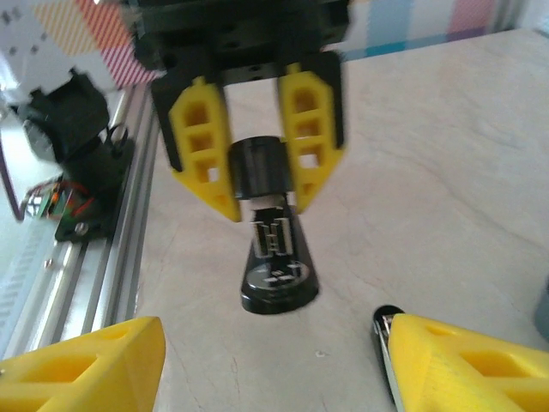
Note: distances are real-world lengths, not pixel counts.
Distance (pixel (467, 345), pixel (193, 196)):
38.6 centimetres
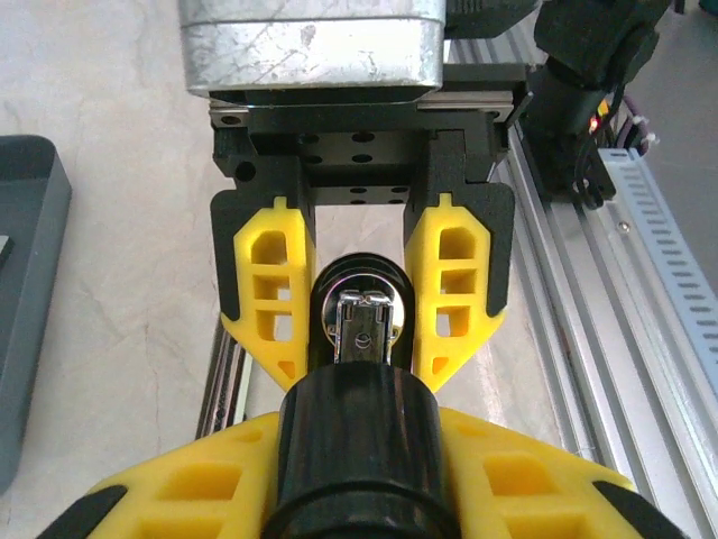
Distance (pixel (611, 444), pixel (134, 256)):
36.6 centimetres
